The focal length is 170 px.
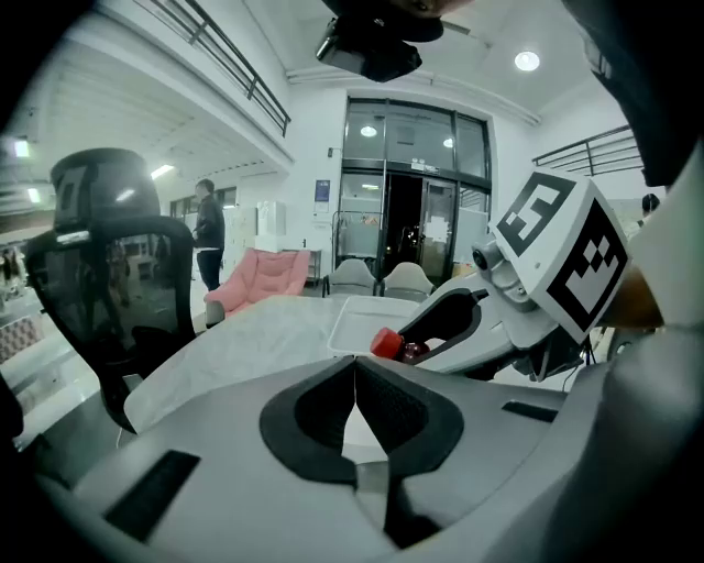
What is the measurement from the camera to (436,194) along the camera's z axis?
3.300 metres

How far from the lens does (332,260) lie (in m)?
3.466

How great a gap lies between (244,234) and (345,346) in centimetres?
367.2

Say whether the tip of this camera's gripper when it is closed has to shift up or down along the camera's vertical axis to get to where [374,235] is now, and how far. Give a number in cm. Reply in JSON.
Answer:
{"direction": "up", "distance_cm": 97.1}

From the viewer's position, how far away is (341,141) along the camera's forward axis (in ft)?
9.474

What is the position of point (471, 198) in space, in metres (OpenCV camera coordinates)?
(2.845, -1.922, 3.294)

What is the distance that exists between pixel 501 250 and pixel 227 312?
143.2cm

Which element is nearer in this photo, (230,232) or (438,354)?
(438,354)

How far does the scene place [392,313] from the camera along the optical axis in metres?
0.385

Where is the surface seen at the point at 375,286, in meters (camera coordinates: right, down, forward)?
(0.225, 0.085, 1.655)

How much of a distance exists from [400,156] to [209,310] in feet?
13.863

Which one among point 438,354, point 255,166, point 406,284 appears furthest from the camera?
point 255,166

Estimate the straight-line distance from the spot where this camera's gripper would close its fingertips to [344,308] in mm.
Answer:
306

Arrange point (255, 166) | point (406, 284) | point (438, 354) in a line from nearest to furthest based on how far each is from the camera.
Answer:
point (438, 354), point (406, 284), point (255, 166)

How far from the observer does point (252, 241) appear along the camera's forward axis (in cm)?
305.2

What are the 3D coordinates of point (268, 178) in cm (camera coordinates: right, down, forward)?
(-185.0, -218.8, 311.1)

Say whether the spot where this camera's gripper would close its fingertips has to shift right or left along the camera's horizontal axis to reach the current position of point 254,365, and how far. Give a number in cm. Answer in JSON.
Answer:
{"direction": "left", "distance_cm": 21.1}

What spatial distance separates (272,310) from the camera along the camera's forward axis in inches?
21.41

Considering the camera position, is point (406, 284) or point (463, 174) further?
point (463, 174)

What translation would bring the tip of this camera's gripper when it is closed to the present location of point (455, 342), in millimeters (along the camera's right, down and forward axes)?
(86, 6, 23)

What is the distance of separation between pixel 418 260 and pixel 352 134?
3290 millimetres

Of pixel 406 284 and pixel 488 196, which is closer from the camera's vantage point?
pixel 406 284

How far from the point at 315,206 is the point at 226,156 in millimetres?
2201

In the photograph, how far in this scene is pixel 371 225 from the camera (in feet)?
11.410

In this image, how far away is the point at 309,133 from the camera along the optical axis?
285.4 centimetres

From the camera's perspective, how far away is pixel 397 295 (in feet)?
5.649

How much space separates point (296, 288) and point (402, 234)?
3.026 m
